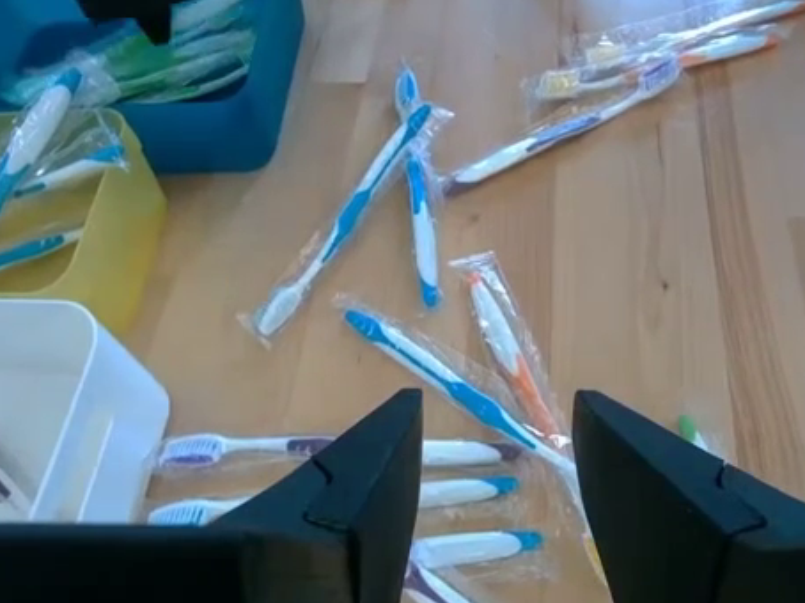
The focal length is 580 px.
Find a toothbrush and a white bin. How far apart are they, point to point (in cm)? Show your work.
Toothbrush: at (279, 309), depth ~ 33.4 cm
White bin: at (41, 346), depth ~ 29.4 cm
Difference across the image ~ 11.4 cm
Depth difference = 33.4 - 29.4 = 4.0 cm
Total distance = sqrt(difference across the image**2 + depth difference**2) = sqrt(11.4**2 + 4.0**2) = 12.1 cm
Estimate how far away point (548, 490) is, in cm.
28.1
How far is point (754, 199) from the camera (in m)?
0.35
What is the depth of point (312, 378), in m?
0.32
